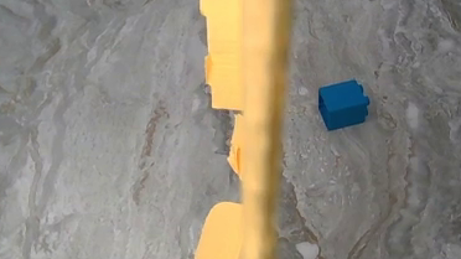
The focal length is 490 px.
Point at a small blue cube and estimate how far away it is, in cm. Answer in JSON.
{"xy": [343, 103], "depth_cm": 46.4}
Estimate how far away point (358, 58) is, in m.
0.541
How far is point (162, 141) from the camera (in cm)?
49.5
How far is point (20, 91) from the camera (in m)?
0.561
